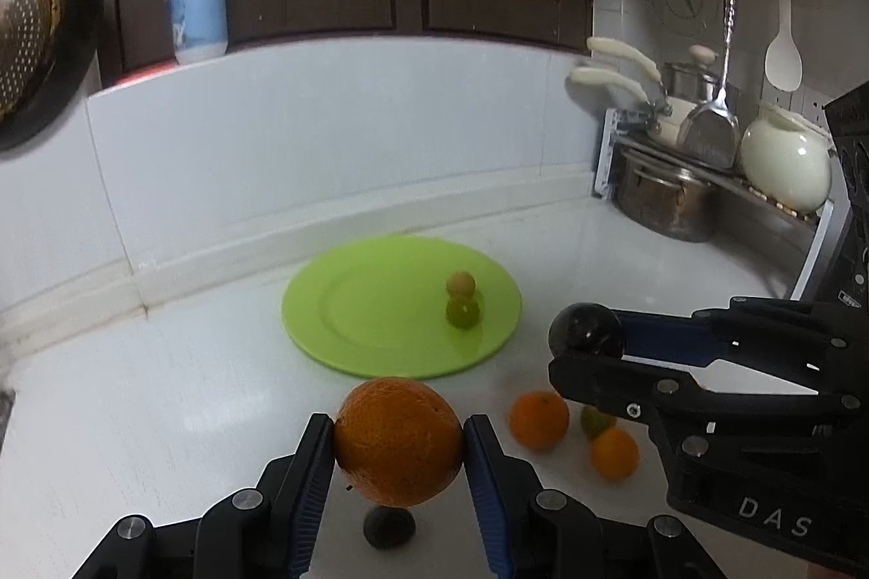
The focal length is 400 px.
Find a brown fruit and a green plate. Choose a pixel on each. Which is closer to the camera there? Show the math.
Brown fruit: pixel (397, 434), depth ~ 10.2 cm
Green plate: pixel (364, 307), depth ~ 37.0 cm
Compare the depths: 10.2 < 37.0
Answer: brown fruit
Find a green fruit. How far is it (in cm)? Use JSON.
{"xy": [462, 311], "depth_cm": 33.3}
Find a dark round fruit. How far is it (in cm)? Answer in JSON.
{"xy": [590, 328], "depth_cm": 13.4}
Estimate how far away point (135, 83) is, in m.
0.27
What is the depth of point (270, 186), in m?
0.41
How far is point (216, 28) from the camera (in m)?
0.29
